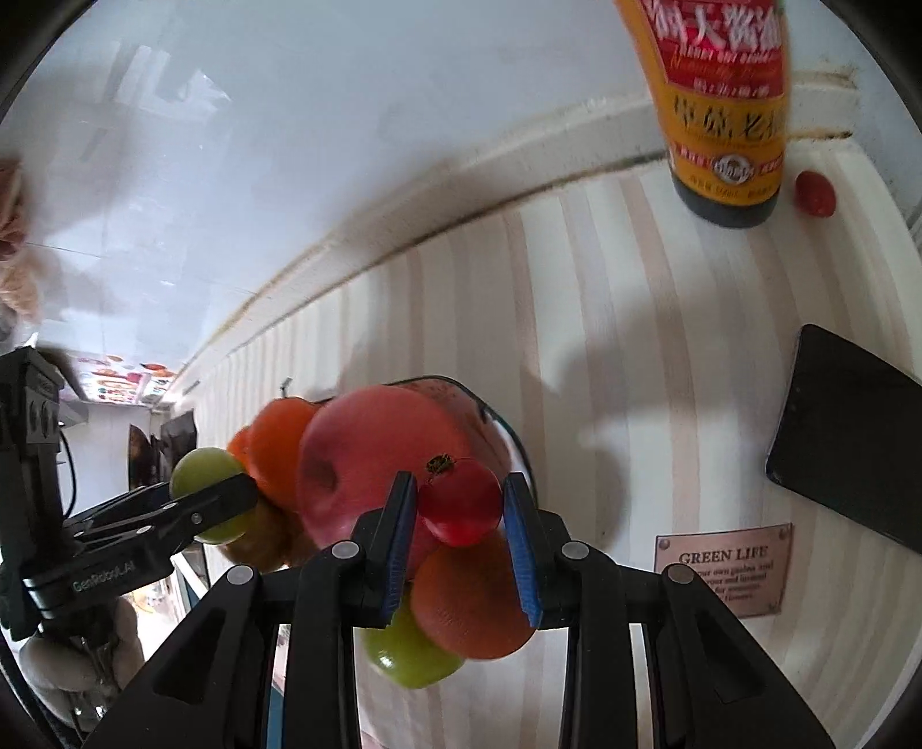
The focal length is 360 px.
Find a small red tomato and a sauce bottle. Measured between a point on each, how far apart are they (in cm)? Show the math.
Small red tomato: at (459, 500), depth ≈ 11.7 cm
Sauce bottle: at (718, 175), depth ≈ 9.8 cm
Gap in the image plane ≈ 16.4 cm
Depth gap = 11.7 − 9.8 = 1.9 cm
Distance = √(gap in the image plane² + depth gap²) = √(16.4² + 1.9²) = 16.5 cm
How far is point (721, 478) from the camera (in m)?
0.128
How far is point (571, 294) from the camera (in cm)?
18.1
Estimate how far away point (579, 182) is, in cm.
18.1
